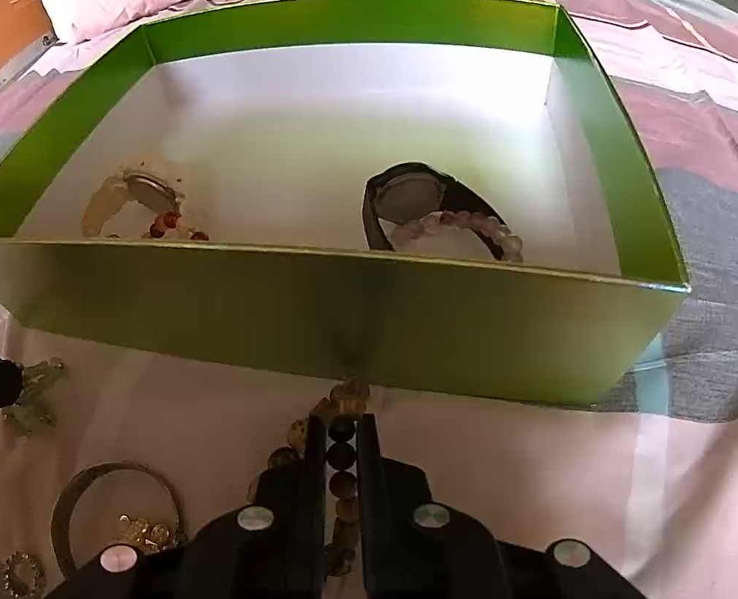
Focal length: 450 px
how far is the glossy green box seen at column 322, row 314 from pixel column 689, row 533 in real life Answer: About 150 mm
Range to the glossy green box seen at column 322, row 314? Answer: About 126 mm
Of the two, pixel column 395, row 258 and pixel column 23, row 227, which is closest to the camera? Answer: Pixel column 395, row 258
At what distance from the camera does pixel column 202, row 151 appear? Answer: About 256 mm
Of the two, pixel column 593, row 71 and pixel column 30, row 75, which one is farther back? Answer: Pixel column 30, row 75
